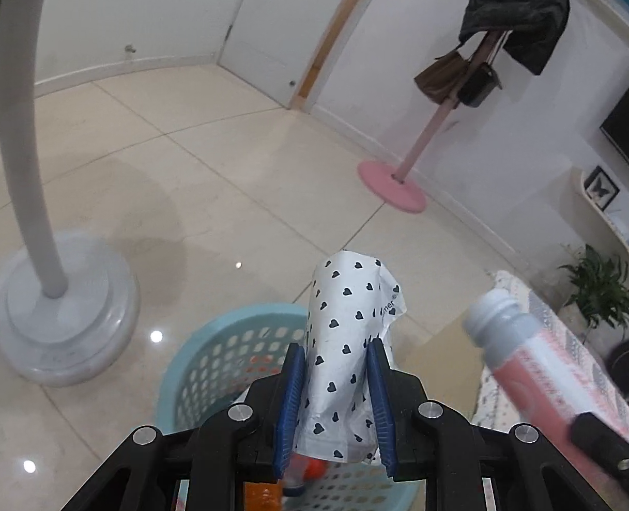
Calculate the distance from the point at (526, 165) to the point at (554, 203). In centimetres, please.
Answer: 25.4 centimetres
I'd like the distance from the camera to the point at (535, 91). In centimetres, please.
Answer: 109.6 centimetres
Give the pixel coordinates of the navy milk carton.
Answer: I don't see any navy milk carton in this image.
